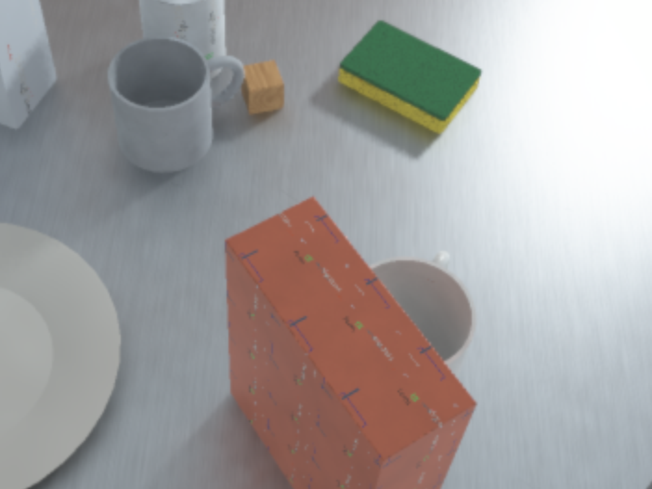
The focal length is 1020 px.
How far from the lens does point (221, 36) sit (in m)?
0.924

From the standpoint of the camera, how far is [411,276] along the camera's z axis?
738 millimetres

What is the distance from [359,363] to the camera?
1.856ft

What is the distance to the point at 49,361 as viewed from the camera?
780 mm

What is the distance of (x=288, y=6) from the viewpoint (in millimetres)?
1015
